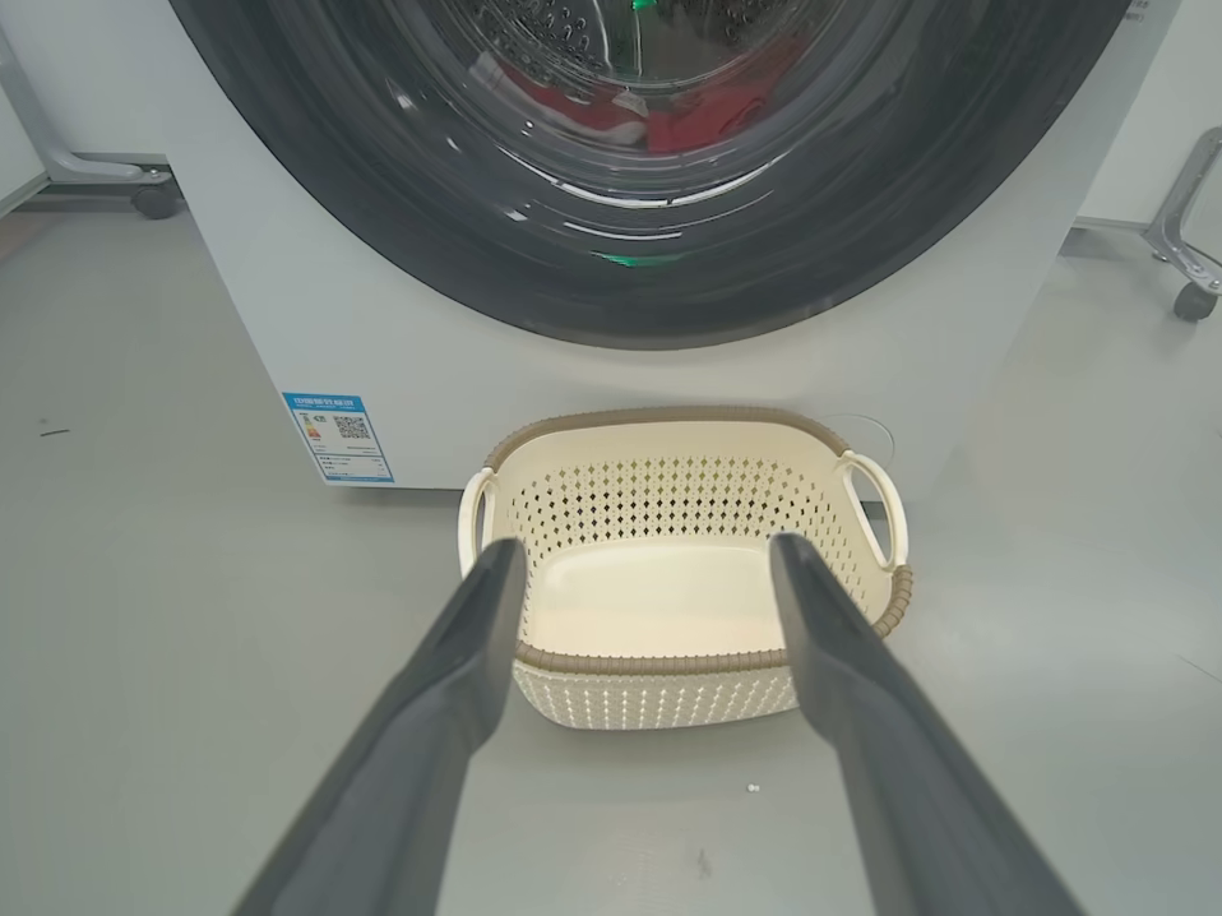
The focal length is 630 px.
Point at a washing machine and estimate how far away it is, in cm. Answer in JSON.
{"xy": [561, 206], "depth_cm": 36.3}
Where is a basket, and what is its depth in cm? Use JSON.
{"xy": [646, 496], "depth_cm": 51.8}
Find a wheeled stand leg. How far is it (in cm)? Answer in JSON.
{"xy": [1195, 299], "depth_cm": 85.4}
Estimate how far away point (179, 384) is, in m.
0.65
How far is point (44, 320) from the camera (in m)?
0.71
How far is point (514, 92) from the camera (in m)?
0.36
